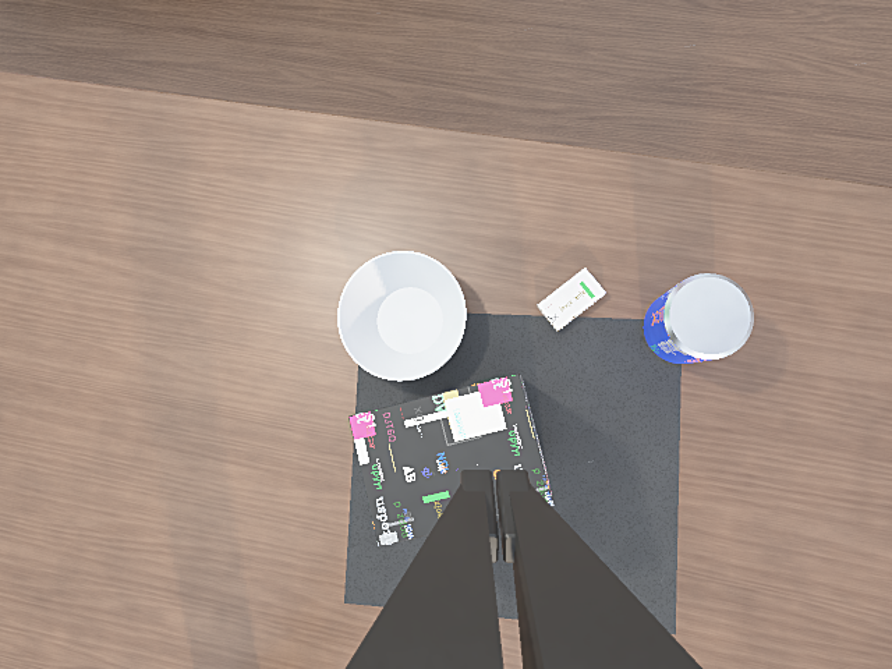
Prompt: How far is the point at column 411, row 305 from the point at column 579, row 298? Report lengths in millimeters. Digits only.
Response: 174

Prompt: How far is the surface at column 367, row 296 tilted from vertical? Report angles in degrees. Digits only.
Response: 31

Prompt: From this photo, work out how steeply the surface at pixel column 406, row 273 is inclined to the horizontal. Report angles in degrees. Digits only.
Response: 59

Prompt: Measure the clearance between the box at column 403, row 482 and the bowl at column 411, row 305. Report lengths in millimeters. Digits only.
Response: 23

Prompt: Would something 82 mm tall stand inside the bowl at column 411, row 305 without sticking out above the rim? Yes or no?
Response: No

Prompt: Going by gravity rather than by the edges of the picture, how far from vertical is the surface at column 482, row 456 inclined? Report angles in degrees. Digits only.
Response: 90

